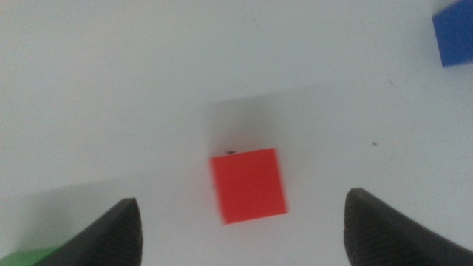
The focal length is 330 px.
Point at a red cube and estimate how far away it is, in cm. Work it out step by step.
Pixel: (247, 176)
Endpoints: (242, 153), (254, 218)
Span in pixels = √((254 − 242)² + (218 − 153)²) = 66 px
True span ≈ 4.8 cm
Depth = focal length × true span ÷ span in pixels = 330 × 4.8 ÷ 66 = 24.0 cm
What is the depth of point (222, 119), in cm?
29.0
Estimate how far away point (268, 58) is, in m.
0.30
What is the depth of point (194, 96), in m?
0.29
